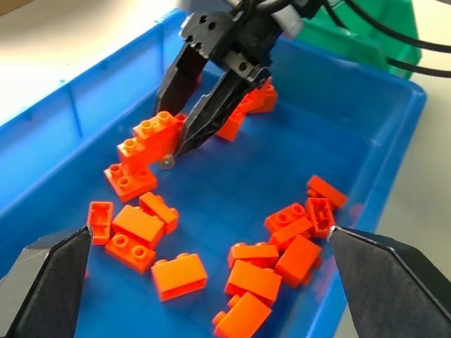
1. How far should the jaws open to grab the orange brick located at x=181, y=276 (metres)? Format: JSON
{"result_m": 0.030}
